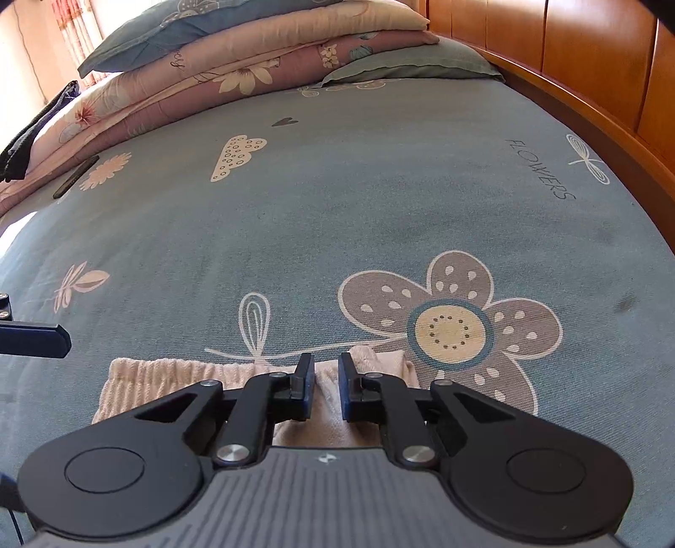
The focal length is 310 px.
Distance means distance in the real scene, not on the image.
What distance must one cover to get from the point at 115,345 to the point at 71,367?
2.48 inches

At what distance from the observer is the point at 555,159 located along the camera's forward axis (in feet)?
0.941

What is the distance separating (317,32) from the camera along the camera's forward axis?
0.513 metres

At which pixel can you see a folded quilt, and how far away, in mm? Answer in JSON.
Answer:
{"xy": [253, 51], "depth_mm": 539}

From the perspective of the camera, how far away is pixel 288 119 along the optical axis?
0.451m

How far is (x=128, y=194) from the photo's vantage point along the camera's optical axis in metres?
0.406

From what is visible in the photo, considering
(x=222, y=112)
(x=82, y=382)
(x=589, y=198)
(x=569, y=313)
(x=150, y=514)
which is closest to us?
(x=150, y=514)

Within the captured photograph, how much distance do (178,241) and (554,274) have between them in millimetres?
344

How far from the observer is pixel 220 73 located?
56.9 cm

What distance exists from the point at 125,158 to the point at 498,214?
69.6 cm

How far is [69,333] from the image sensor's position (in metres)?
0.246

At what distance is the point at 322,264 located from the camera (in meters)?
0.242

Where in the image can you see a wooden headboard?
(591,63)

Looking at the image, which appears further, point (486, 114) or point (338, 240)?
point (486, 114)

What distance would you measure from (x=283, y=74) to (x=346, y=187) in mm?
485

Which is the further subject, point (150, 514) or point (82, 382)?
point (82, 382)

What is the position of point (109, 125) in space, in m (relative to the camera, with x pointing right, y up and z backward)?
(-0.578, 0.437, -0.600)

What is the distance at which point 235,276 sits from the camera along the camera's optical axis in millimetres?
249

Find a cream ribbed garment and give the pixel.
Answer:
(169, 380)

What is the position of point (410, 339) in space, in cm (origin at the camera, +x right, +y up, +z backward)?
(5.2, -3.1, -19.1)

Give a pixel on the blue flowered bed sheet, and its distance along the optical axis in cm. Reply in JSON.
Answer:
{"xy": [338, 211], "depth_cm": 27.8}
